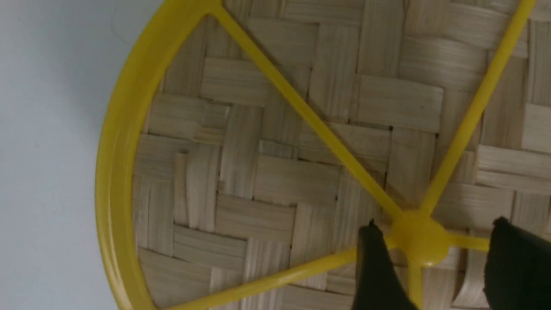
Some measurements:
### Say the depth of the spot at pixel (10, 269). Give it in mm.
Maybe 213 mm.

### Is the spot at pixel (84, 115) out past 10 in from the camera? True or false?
False

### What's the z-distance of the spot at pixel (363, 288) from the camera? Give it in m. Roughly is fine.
Roughly 0.09 m.

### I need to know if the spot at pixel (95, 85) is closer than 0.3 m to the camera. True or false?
True

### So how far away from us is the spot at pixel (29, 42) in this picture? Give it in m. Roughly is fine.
Roughly 0.19 m.

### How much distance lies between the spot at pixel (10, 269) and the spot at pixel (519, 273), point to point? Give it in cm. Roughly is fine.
Around 24 cm, point to point.

